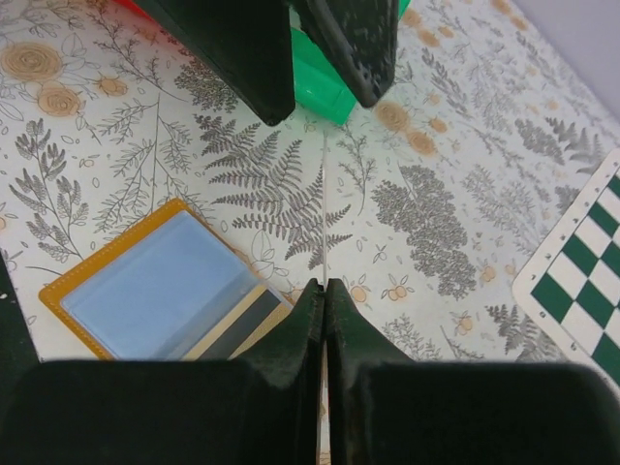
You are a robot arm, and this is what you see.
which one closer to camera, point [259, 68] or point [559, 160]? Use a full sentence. Looking at point [259, 68] and point [559, 160], the camera sits closer to point [259, 68].
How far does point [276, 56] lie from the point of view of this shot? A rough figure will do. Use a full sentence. The distance between the lens and point [276, 56] is 15 cm.
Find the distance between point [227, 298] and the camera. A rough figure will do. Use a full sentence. Measured from the camera, point [227, 298] is 27 cm away.
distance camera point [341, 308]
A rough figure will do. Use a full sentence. Point [341, 308] has a depth from the camera of 11 cm.
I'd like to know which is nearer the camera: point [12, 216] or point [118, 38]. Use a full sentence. In the comparison between point [12, 216] and point [118, 38], the closer to the camera is point [12, 216].
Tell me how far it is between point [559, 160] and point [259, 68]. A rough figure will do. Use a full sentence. Measured point to point, point [559, 160] and point [259, 68] are 45 cm apart.
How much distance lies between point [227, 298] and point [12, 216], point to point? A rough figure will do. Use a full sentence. The vector from point [227, 298] to point [12, 216] has a length of 14 cm.
